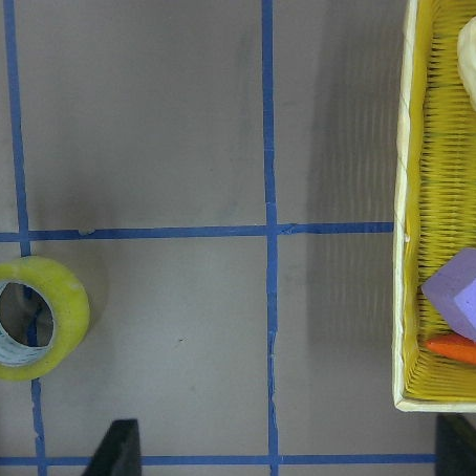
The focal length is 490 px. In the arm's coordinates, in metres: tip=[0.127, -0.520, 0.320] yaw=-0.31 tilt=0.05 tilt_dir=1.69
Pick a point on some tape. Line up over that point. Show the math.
Tape: pixel (14, 361)
Where the gripper would land: (270, 292)
Gap right in the image ≈ -0.244 m
Gap up in the image ≈ -0.056 m
Image right, in the arm's axes = (cos(yaw), sin(yaw)) = (cos(-0.31), sin(-0.31)) = (0.952, -0.305)
Image up, in the arm's axes = (-sin(yaw), cos(yaw)) = (0.305, 0.952)
Move = gap right · image right + gap up · image up = -0.244 · (0.952, -0.305) + (-0.056) · (0.305, 0.952) = (-0.249, 0.021) m
New position = tip + move = (0.127, -0.520) + (-0.249, 0.021) = (-0.122, -0.499) m
Length of the move = √((-0.249)² + 0.021²) = 0.250 m
Lined up already (within 0.02 m)? 0.250 ≥ 0.02, so no
